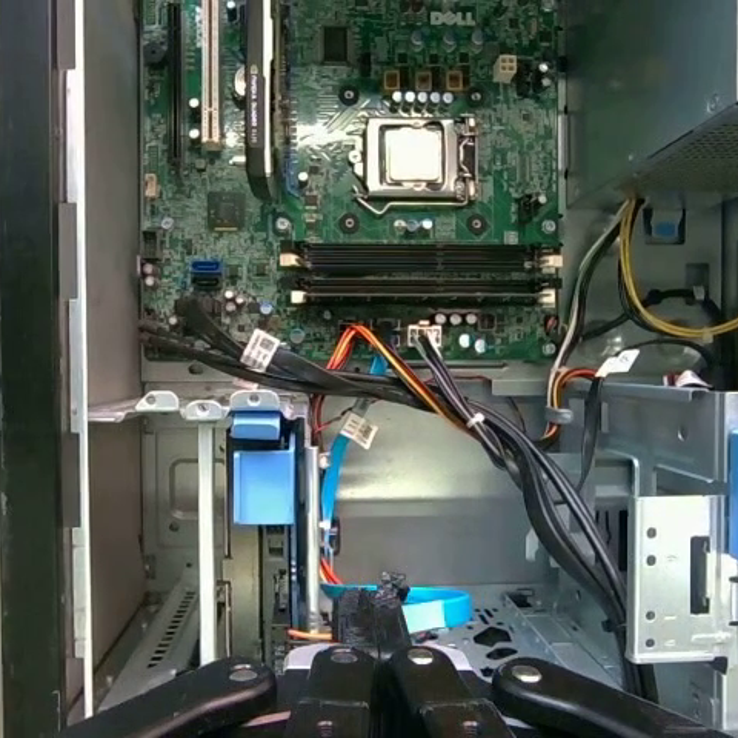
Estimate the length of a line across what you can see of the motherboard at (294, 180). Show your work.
True size ≈ 24.3 cm
Endpoints: (143, 180), (557, 180)
Size in pixels = 557 - 143 = 414 px
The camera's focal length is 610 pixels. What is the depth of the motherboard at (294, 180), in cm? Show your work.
Distance = focal length · true size / size in pixels = 610 · 24.3 / 414 = 35.8 cm
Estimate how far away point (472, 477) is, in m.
0.38
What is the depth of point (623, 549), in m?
0.37
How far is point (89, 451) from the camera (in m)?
0.27
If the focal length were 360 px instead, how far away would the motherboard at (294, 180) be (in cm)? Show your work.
Distance = focal length · true size / size in pixels = 360 · 24.3 / 414 = 21.1 cm
